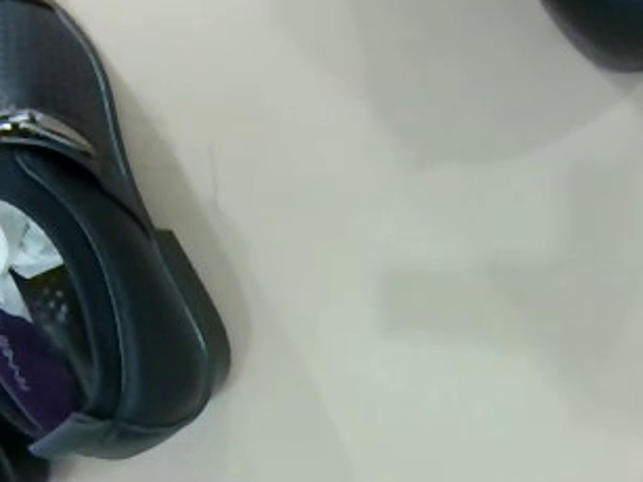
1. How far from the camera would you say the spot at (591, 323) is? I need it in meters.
0.289 meters
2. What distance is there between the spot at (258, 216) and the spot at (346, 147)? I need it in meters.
0.047 meters
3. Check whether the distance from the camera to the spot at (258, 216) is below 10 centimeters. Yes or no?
no
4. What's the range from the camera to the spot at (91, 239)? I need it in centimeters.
26.0 centimeters
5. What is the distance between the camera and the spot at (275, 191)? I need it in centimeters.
31.7 centimeters
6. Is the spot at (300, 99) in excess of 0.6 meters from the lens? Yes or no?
no
